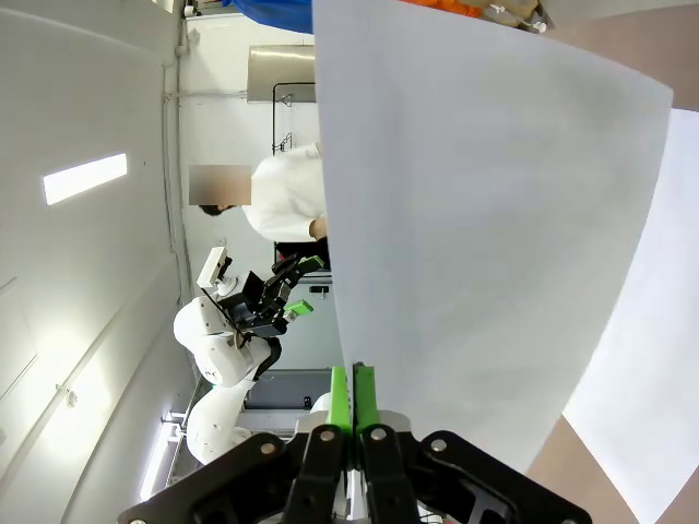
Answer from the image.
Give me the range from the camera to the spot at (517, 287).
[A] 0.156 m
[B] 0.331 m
[A]
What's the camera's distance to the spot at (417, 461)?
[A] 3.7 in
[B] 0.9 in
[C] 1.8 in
[A]
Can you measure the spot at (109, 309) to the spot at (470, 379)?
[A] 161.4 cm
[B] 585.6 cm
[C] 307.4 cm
[C]
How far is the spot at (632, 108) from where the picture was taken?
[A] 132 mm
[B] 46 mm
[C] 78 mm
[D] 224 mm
[A]
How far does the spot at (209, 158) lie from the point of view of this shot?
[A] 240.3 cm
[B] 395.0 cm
[B]
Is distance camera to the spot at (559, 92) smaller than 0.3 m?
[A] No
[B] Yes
[B]
